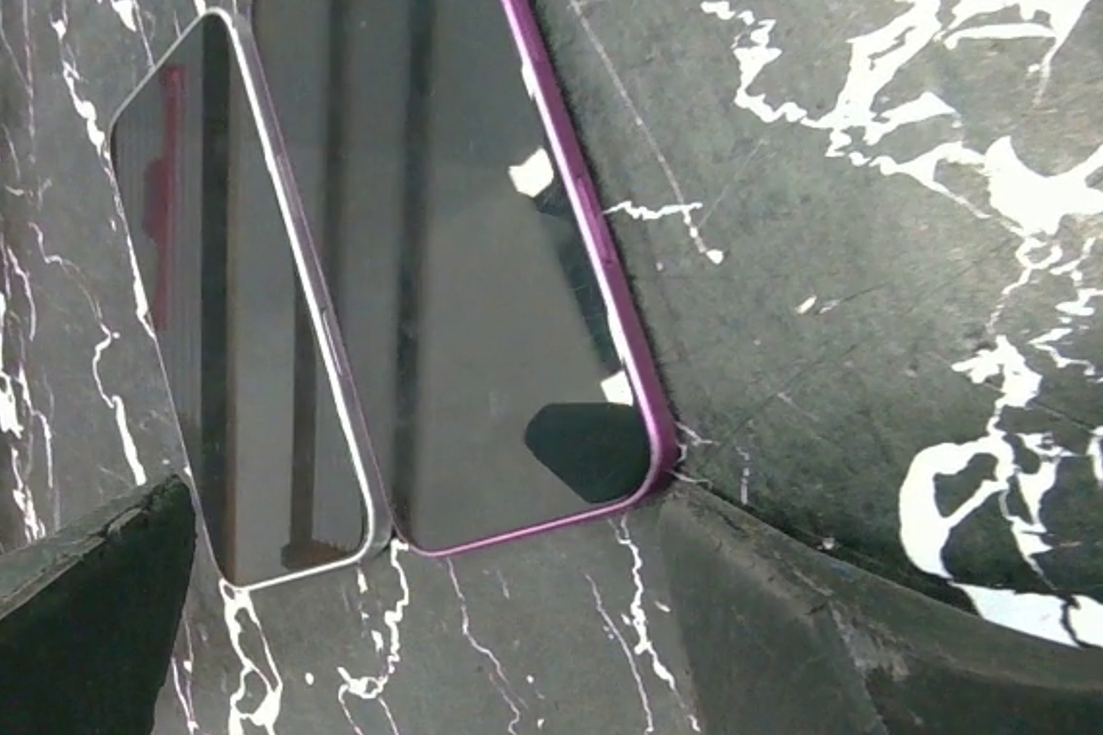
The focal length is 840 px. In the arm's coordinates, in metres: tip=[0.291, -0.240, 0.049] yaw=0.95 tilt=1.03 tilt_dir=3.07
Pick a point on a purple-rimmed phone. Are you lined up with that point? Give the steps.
Purple-rimmed phone: pixel (463, 258)
Where the gripper would land, going straight down: (520, 480)
Error right in the picture ≈ -0.015 m
Error up in the picture ≈ 0.046 m
Picture right, in the arm's axes = (cos(yaw), sin(yaw)) = (cos(0.95), sin(0.95)) = (0.582, 0.813)
Picture up, in the arm's axes = (-sin(yaw), cos(yaw)) = (-0.813, 0.582)
Move = error right * picture right + error up * picture up = -0.015 * (0.582, 0.813) + 0.046 * (-0.813, 0.582) = (-0.046, 0.015) m
Target = tip + move = (0.291, -0.240) + (-0.046, 0.015) = (0.245, -0.225) m
Distance to move = sqrt((-0.046)^2 + 0.015^2) = 0.048 m
Lined up (within 0.02 m)? 0.048 >= 0.02, so no
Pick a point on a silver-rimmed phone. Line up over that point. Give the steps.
Silver-rimmed phone: pixel (240, 316)
Where the gripper would land, going straight down: (520, 480)
Error right in the picture ≈ -0.094 m
Error up in the picture ≈ 0.036 m
Picture right, in the arm's axes = (cos(yaw), sin(yaw)) = (cos(0.95), sin(0.95)) = (0.582, 0.813)
Picture up, in the arm's axes = (-sin(yaw), cos(yaw)) = (-0.813, 0.582)
Move = error right * picture right + error up * picture up = -0.094 * (0.582, 0.813) + 0.036 * (-0.813, 0.582) = (-0.084, -0.055) m
Target = tip + move = (0.291, -0.240) + (-0.084, -0.055) = (0.207, -0.295) m
Distance to move = sqrt((-0.084)^2 + (-0.055)^2) = 0.100 m
Lined up before moving (within 0.02 m)? 0.100 >= 0.02, so no
